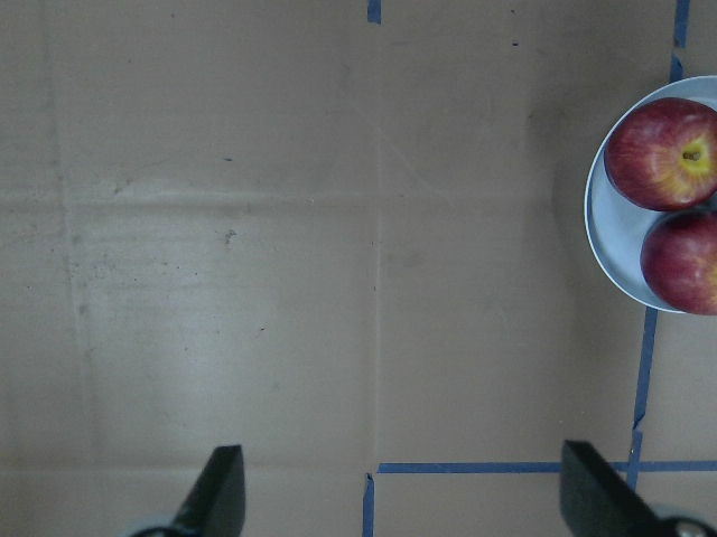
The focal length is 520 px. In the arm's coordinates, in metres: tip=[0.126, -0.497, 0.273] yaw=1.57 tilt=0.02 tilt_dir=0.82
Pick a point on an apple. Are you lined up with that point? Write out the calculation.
Apple: at (661, 151)
Going straight down, the gripper lands at: (372, 300)
Offset right in the image ≈ 0.192 m
Offset up in the image ≈ 0.109 m
Image right, in the arm's axes = (cos(yaw), sin(yaw)) = (cos(1.57), sin(1.57)) = (0.001, 1.000)
Image up, in the arm's axes = (-sin(yaw), cos(yaw)) = (-1.000, 0.001)
Move = offset right × image right + offset up × image up = 0.192 × (0.001, 1.000) + 0.109 × (-1.000, 0.001) = (-0.109, 0.192) m
Target = tip + move = (0.126, -0.497) + (-0.109, 0.192) = (0.017, -0.305) m
Distance to move = √((-0.109)² + 0.192²) = 0.221 m
Lined up (within 0.02 m)? 0.221 ≥ 0.02, so no
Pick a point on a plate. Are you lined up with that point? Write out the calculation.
Plate: at (618, 224)
Going straight down, the gripper lands at: (372, 300)
Offset right in the image ≈ 0.197 m
Offset up in the image ≈ 0.058 m
Image right, in the arm's axes = (cos(yaw), sin(yaw)) = (cos(1.57), sin(1.57)) = (0.001, 1.000)
Image up, in the arm's axes = (-sin(yaw), cos(yaw)) = (-1.000, 0.001)
Move = offset right × image right + offset up × image up = 0.197 × (0.001, 1.000) + 0.058 × (-1.000, 0.001) = (-0.058, 0.197) m
Target = tip + move = (0.126, -0.497) + (-0.058, 0.197) = (0.068, -0.300) m
Distance to move = √((-0.058)² + 0.197²) = 0.205 m
Lined up (within 0.02 m)? 0.205 ≥ 0.02, so no
